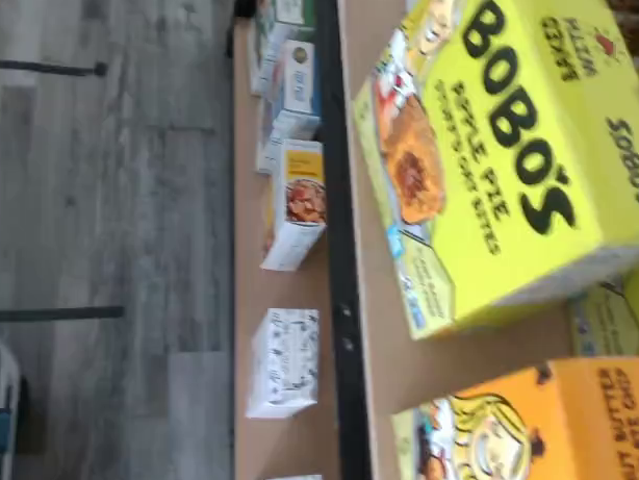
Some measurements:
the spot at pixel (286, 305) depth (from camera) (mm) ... 1006
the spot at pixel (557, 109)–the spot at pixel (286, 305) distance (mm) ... 808
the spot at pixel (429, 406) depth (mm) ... 278
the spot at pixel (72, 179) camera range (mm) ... 1100
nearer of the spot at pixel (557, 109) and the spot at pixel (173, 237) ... spot at pixel (557, 109)
